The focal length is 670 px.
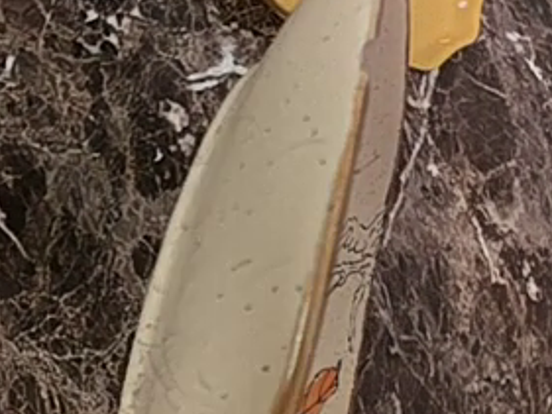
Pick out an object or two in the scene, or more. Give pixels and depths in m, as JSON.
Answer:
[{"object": "cream plate", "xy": [258, 281], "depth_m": 0.067}]

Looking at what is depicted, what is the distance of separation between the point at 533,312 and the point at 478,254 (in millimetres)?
61

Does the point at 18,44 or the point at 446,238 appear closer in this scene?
the point at 18,44

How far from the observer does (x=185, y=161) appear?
0.316m

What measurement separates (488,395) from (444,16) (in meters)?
0.230

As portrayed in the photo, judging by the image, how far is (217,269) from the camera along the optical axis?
0.073 meters

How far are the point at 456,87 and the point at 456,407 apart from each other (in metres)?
0.194

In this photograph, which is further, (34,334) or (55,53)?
(55,53)

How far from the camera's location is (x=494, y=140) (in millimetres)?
423

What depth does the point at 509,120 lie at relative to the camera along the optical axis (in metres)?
0.434

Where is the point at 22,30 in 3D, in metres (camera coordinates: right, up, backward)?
(-0.116, 0.081, -0.287)

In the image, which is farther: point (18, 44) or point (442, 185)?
point (442, 185)

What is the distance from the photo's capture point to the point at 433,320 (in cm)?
37.0

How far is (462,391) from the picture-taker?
372mm

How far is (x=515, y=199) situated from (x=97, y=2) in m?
0.285

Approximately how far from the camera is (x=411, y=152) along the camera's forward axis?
0.386 metres

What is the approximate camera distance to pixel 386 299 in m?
0.357

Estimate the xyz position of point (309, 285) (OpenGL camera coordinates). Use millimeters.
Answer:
(3, -7, -63)
